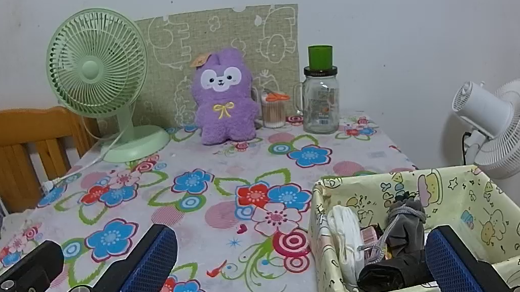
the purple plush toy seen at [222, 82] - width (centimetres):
12
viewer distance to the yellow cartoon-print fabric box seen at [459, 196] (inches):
13
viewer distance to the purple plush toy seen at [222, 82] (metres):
0.65
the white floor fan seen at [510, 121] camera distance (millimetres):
679
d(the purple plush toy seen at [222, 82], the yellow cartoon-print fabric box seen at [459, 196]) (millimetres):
514
